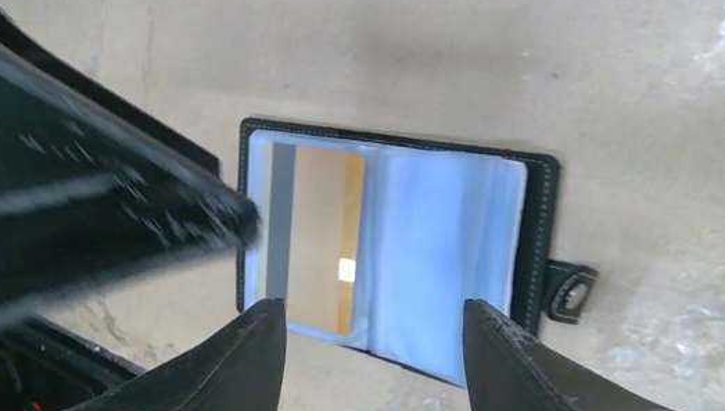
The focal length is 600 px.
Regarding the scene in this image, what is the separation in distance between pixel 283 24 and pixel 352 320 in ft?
0.472

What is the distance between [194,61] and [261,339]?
0.242m

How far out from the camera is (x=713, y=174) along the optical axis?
205 millimetres

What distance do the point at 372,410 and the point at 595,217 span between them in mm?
144

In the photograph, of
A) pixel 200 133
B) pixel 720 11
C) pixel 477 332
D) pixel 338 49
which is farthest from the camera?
pixel 200 133

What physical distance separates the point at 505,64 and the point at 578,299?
3.80 inches

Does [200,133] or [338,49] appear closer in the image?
[338,49]

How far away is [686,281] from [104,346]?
349mm

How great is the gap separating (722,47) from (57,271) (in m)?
0.211

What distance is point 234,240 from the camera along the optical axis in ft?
0.496

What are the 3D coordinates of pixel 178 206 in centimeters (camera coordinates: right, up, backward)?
(-4.4, 0.0, -14.4)

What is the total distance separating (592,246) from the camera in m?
0.229

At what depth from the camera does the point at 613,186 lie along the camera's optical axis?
22.2cm

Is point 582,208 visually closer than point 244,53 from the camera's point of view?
Yes

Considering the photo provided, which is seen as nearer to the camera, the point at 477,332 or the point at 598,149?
the point at 477,332

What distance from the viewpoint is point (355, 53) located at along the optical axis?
0.272m

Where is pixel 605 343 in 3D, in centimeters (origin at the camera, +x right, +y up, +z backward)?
(9.5, -5.4, -23.1)

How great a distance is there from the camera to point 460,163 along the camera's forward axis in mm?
243

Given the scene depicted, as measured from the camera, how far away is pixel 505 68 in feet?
0.779

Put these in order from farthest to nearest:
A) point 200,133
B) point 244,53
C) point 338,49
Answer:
point 200,133
point 244,53
point 338,49

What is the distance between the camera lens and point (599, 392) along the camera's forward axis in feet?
0.278

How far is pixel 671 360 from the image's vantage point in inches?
8.63

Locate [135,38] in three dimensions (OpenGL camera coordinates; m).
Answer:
(-0.129, 0.095, -0.344)
